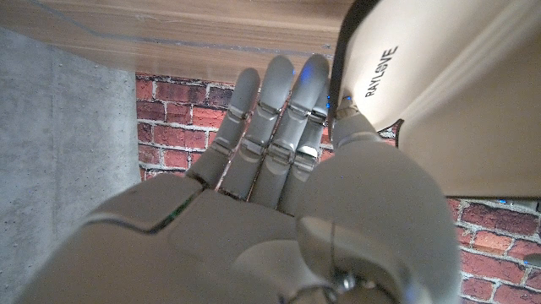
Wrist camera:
camera to the surface at (290, 46) distance pls -> about 292 mm
Compute the norm of the vector from the surface at (292, 27) to the surface at (151, 151). -> about 610 mm
Give me the range from the camera to the surface at (226, 46). -> about 325 mm
How far from the surface at (290, 46) is the surface at (157, 88)? -> about 521 mm
How far away from the viewer does the surface at (151, 151) sit? -> about 641 mm
Which of the surface at (105, 142) or the surface at (292, 27) is the shorter distance from the camera? -> the surface at (292, 27)
